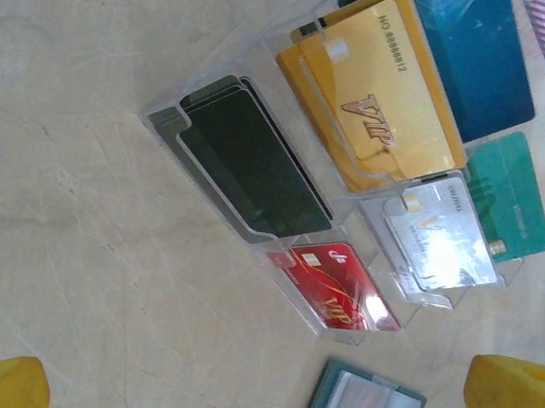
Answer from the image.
1. I want to know how far the point at (422, 157) is from the camera.
Maybe 202 mm.
2. I need to know which of the point at (263, 339) and the point at (7, 48) is farther from the camera.
The point at (263, 339) is the farther one.
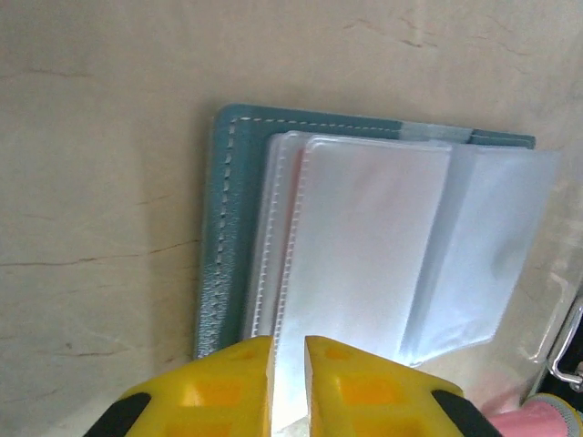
3. I want to know how far the point at (289, 218) is from the camera.
Maybe 86 mm.
4. I need to know which of the point at (388, 222) and the point at (132, 300) is farther from the camera.
The point at (388, 222) is the farther one.
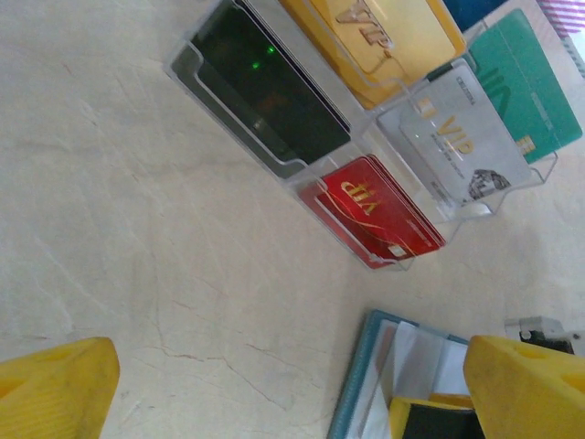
5. I want to know how far the point at (101, 191) is from the camera.
Maybe 180 mm.
6. I need to know which of the point at (285, 215) and the point at (97, 81) is farther from the camera.
The point at (285, 215) is the farther one.
